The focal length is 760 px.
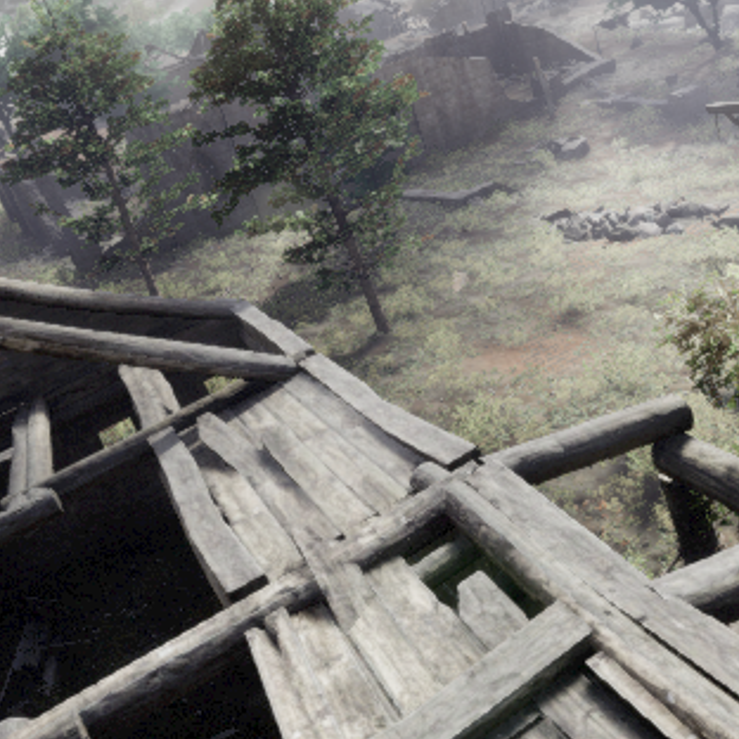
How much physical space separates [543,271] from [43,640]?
16982mm

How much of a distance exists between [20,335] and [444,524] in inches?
239

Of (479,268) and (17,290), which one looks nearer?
(17,290)

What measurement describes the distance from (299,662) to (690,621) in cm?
287

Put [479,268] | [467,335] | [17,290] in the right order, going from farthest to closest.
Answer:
[479,268], [467,335], [17,290]

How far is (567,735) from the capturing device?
5115 mm

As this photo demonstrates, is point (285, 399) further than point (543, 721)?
Yes

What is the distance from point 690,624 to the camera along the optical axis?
5.40 m

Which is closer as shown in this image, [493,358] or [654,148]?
[493,358]

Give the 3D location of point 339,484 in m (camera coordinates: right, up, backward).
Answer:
(-0.34, -1.21, -8.35)

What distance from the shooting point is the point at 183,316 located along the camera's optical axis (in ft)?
49.5

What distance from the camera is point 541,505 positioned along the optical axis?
6861 mm

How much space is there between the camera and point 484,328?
21.4 meters

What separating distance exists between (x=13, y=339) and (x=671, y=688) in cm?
834

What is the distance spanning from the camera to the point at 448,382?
18352 mm

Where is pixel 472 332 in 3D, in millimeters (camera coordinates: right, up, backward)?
(2822, 1106, -21334)

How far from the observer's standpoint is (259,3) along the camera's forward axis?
1780cm

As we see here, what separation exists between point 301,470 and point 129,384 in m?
5.52

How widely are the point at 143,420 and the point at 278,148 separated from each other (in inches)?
474

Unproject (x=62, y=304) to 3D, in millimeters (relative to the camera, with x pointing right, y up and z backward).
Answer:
(-5919, 1287, -14177)

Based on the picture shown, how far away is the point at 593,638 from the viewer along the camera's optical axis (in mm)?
5547

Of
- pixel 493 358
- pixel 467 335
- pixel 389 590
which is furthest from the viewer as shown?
pixel 467 335

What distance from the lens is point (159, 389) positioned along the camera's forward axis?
1249cm
